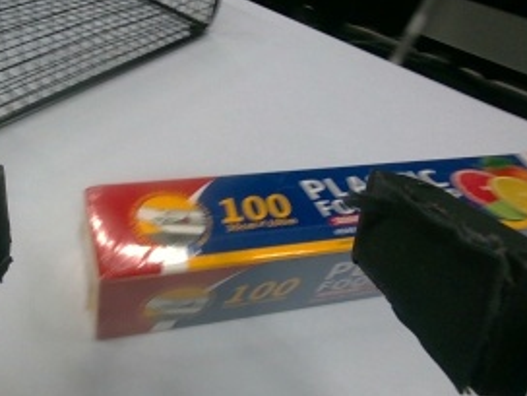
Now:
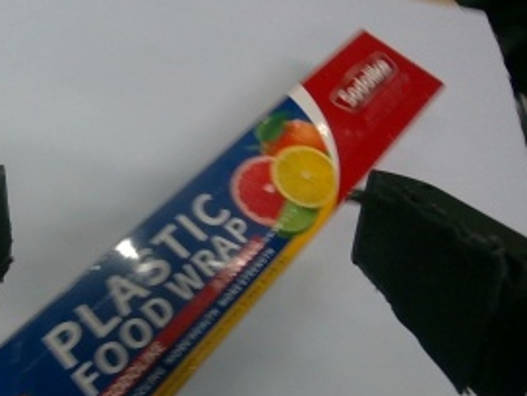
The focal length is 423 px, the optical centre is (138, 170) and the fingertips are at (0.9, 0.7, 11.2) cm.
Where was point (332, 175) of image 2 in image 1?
out of view
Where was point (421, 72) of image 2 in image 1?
out of view
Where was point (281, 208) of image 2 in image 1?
[496, 200]
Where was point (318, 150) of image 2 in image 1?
out of view
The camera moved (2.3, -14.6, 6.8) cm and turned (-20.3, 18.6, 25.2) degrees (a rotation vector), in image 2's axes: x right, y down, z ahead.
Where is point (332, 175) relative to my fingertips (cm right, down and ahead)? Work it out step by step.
Same point in image 1: out of view, so can't triangulate
Estimated depth ≈ 18.6 cm
Right of the camera = (x - centre x) · depth / focal length = (332 - 138) · 18.6 / 423 = 8.5 cm
Down from the camera = (y - centre y) · depth / focal length = (175 - 170) · 18.6 / 423 = 0.2 cm
From the fingertips = (right, down, depth) - fingertips = (8.5, 0.2, 18.6) - (0.9, 0.7, 11.2) = (7.6, -0.5, 7.4) cm
Would the fingertips close on that exact spot? no
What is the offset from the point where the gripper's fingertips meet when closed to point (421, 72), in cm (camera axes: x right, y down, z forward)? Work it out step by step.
Same point in image 1: out of view, so can't triangulate
Estimated depth ≈ 22.5 cm
Right of the camera = (x - centre x) · depth / focal length = (421 - 138) · 22.5 / 423 = 15.1 cm
Down from the camera = (y - centre y) · depth / focal length = (72 - 170) · 22.5 / 423 = -5.2 cm
From the fingertips = (right, down, depth) - fingertips = (15.1, -5.2, 22.5) - (0.9, 0.7, 11.2) = (14.2, -5.9, 11.3) cm
Would the fingertips close on that exact spot? no
